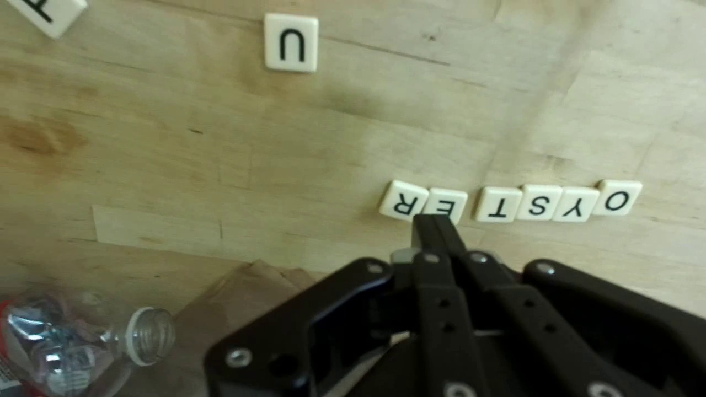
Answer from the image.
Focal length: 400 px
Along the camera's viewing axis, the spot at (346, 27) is 147 millimetres out.
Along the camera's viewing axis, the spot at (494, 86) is 163 millimetres out.
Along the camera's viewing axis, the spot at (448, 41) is 152 millimetres out.
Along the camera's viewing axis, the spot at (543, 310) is 95 millimetres out.
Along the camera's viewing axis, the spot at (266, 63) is 153 millimetres out.
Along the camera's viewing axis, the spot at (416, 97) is 164 millimetres out.
